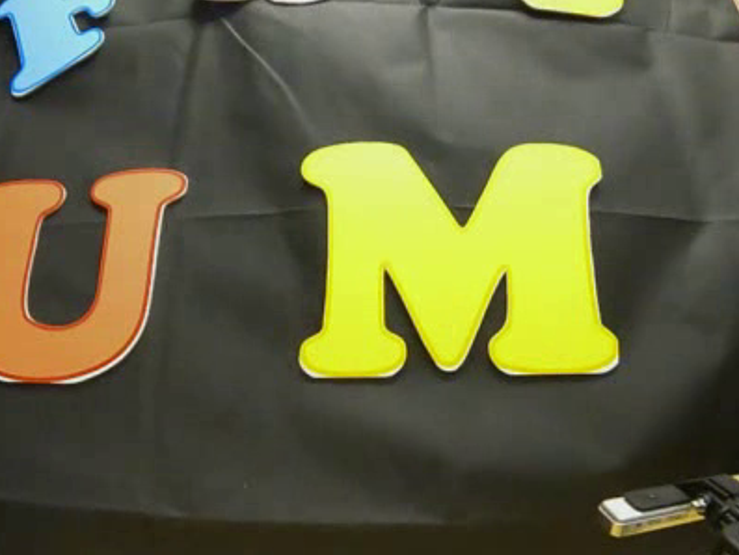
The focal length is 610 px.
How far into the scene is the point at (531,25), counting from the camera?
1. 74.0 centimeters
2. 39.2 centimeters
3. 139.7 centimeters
1

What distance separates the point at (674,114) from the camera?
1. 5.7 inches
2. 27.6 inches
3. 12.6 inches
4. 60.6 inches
2

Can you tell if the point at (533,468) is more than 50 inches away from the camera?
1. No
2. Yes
1

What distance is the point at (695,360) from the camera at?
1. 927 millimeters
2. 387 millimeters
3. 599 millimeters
3

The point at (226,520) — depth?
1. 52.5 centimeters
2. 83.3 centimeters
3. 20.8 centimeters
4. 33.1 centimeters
1

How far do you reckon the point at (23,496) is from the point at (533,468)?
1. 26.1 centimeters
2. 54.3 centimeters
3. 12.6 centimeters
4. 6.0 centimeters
2

